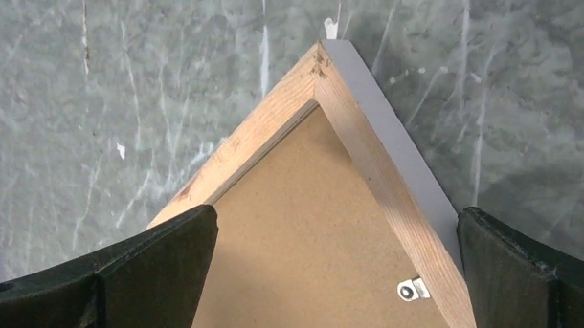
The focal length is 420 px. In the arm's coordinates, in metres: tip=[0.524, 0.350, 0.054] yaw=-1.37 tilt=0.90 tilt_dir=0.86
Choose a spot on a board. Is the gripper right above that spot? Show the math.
Board: pixel (313, 270)
Spot straight below the gripper: (378, 197)
Error right in the picture ≈ -0.036 m
Error up in the picture ≈ -0.043 m
Picture right, in the arm's axes = (cos(yaw), sin(yaw)) = (cos(-1.37), sin(-1.37)) = (0.199, -0.980)
Picture up, in the arm's axes = (-sin(yaw), cos(yaw)) = (0.980, 0.199)
Move = error right × picture right + error up × picture up = -0.036 × (0.199, -0.980) + (-0.043) × (0.980, 0.199) = (-0.049, 0.027) m
New position = tip + move = (0.524, 0.350) + (-0.049, 0.027) = (0.475, 0.377) m
Length of the move = √((-0.049)² + 0.027²) = 0.056 m
Lined up (within 0.02 m)? 0.056 ≥ 0.02, so no
